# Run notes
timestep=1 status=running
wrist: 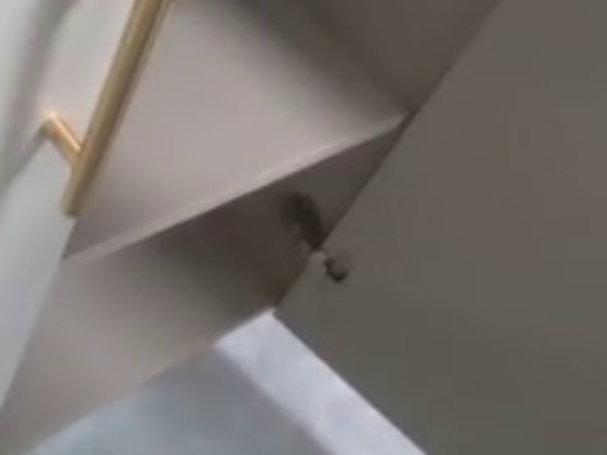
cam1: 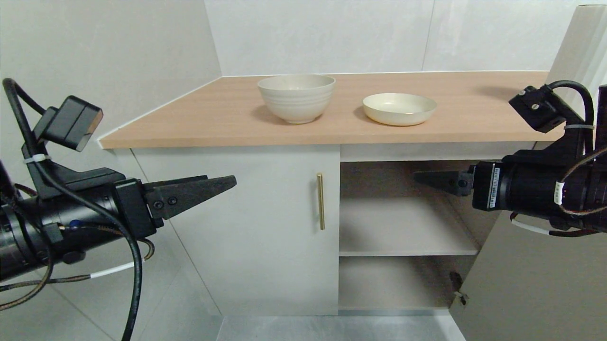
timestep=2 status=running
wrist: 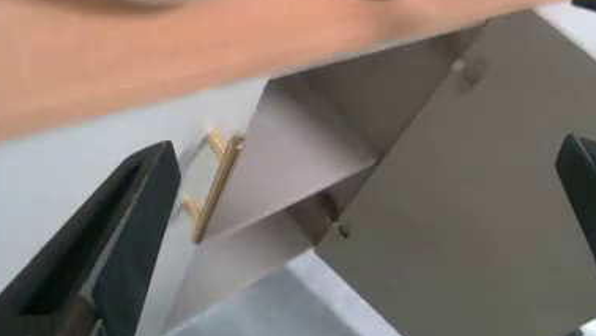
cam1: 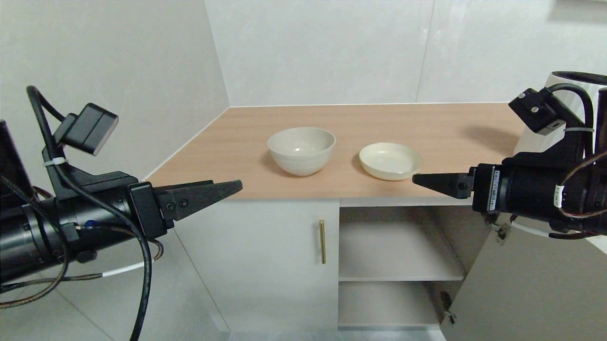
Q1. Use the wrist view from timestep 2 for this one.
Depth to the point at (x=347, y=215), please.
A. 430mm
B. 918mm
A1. B.

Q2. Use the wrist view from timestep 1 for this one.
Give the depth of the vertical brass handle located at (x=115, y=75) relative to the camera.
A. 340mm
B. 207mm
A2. A.

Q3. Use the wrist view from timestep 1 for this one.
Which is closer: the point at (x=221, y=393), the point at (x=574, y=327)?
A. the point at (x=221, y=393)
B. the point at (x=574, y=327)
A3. B.

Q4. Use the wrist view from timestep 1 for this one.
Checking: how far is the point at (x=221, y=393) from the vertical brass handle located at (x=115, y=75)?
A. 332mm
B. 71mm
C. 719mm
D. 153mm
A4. C.

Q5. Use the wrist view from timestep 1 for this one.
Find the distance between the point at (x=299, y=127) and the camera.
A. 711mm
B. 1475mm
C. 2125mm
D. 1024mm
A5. A.

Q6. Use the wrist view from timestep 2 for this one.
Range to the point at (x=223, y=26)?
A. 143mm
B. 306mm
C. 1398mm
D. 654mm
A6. B.

